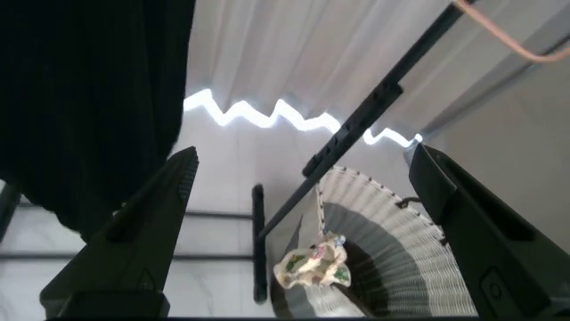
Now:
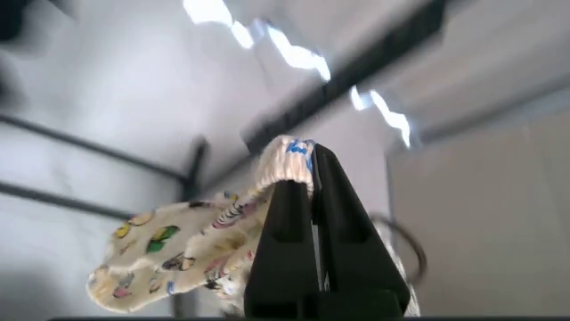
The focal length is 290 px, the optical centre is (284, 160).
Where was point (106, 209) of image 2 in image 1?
[208, 256]
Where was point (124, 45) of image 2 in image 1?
[180, 132]
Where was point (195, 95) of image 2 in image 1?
[240, 153]
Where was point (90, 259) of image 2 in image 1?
[209, 295]
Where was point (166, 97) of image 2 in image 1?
[221, 161]
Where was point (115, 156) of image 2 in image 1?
[201, 215]
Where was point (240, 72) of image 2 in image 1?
[266, 124]
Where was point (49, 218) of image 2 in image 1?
[174, 272]
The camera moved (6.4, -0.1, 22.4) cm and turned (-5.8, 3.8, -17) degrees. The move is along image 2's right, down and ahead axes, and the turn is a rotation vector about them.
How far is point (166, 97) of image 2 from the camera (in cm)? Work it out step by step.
In image 1: (221, 161)
Lens distortion: small
With the camera's turn undone = (221, 161) rotated by (5.8, -3.8, 17) degrees = (207, 110)
Shift in x = 207 - 166 = 41 px
Pixels from centre = 207 - 284 = -77 px
Depth = (focal length · move right - pixels from centre · move ahead) / shift = (290 · 6.4 - (-77) · 22.4) / 41 = (1856 - (-1724.8)) / 41 = 3580.8 / 41 = 87.3 cm
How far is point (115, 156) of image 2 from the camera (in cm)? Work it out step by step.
In image 1: (201, 215)
Lens distortion: small
With the camera's turn undone = (201, 215) rotated by (5.8, -3.8, 17) degrees = (173, 157)
Shift in x = 173 - 115 = 58 px
Pixels from centre = 173 - 284 = -111 px
Depth = (focal length · move right - pixels from centre · move ahead) / shift = (290 · 6.4 - (-111) · 22.4) / 58 = (1856 - (-2486.4)) / 58 = 4342.4 / 58 = 74.9 cm
